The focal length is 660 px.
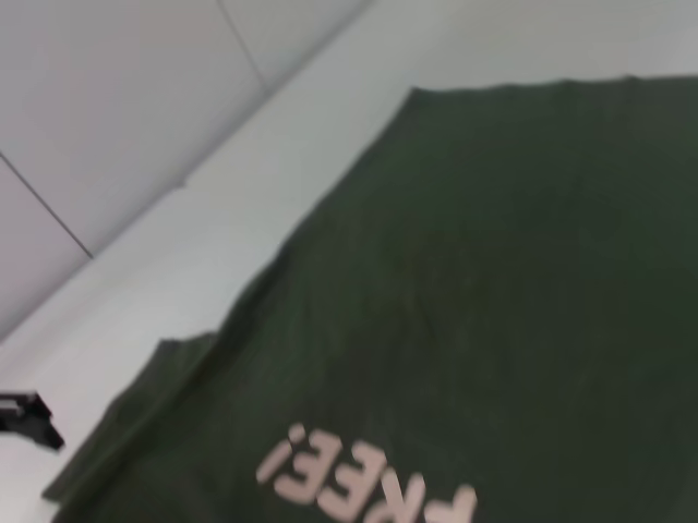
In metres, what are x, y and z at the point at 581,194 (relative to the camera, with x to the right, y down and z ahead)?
(0.201, -0.062, 0.591)

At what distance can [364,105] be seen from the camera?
3.056 feet

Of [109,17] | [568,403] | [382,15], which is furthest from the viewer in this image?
[382,15]

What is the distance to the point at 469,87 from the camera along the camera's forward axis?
83.8 centimetres

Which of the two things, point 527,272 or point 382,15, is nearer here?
point 527,272

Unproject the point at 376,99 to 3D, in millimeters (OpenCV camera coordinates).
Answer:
(30, -231, 926)

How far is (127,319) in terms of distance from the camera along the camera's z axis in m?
0.765

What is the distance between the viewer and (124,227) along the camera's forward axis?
0.959 m

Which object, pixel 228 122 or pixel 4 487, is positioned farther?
pixel 228 122

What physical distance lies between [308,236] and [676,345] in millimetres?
403

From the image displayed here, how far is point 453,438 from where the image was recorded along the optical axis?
45.4 cm

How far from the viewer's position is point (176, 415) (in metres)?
0.588

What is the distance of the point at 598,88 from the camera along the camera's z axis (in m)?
0.709

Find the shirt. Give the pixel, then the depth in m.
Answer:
(491, 274), 0.562 m

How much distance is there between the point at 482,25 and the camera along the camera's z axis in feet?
3.148

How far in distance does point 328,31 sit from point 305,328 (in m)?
0.702

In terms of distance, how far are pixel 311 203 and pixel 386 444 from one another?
377 millimetres

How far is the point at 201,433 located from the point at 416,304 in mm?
213
